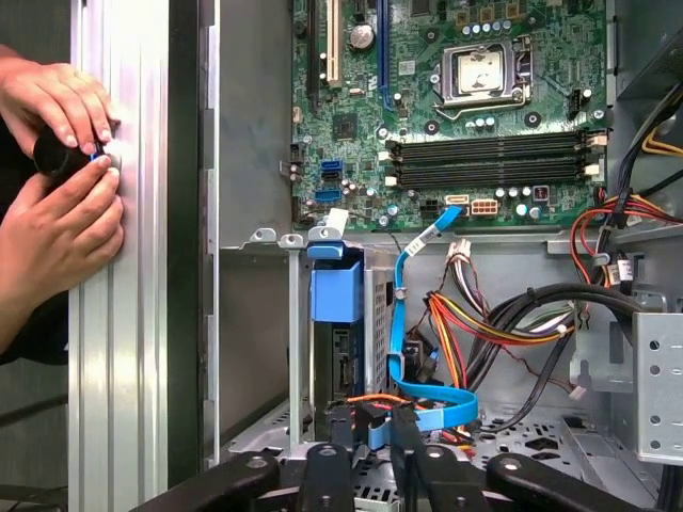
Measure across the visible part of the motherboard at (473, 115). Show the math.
Real size ≈ 24.4 cm
Edges: (292, 115), (606, 115)
Size in pixels = 606 − 292 = 314 px
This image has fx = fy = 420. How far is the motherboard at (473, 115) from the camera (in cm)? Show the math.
Depth = focal length × real size ÷ size in pixels = 420 × 24.4 ÷ 314 = 32.6 cm
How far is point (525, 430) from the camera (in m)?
0.310
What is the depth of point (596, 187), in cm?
30.1
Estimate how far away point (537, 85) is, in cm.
31.8
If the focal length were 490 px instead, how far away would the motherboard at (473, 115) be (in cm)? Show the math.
Depth = focal length × real size ÷ size in pixels = 490 × 24.4 ÷ 314 = 38.1 cm
